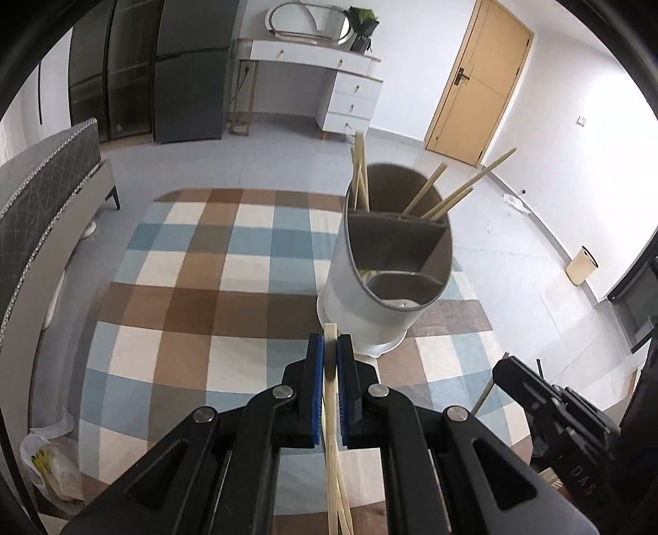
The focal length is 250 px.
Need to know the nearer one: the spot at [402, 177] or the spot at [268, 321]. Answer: the spot at [402, 177]
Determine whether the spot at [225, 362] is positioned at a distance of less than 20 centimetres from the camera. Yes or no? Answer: no
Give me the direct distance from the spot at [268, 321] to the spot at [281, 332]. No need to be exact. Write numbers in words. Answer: two centimetres
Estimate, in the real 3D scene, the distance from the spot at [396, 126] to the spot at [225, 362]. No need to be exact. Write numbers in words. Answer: two hundred fifty-two centimetres
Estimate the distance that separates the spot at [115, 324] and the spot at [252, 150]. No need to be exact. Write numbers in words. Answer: one hundred forty-two centimetres
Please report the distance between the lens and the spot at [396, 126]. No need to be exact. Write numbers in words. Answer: two hundred five centimetres
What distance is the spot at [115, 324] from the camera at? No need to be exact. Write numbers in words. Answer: twenty-three centimetres
